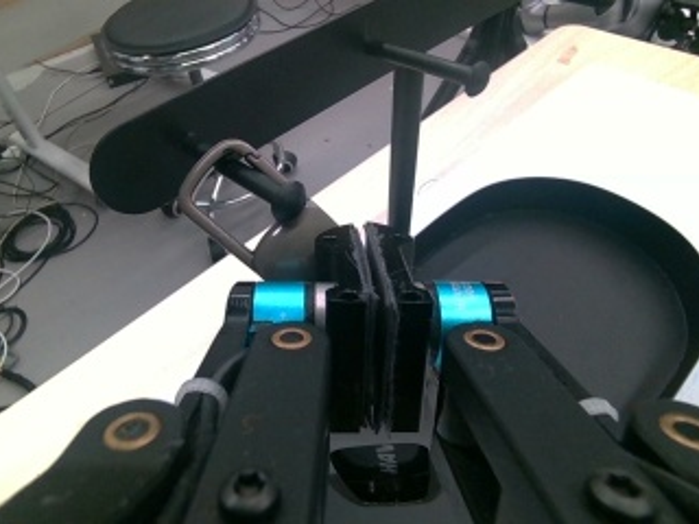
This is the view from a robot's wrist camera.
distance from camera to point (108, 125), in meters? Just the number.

1.577

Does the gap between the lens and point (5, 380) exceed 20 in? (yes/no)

yes

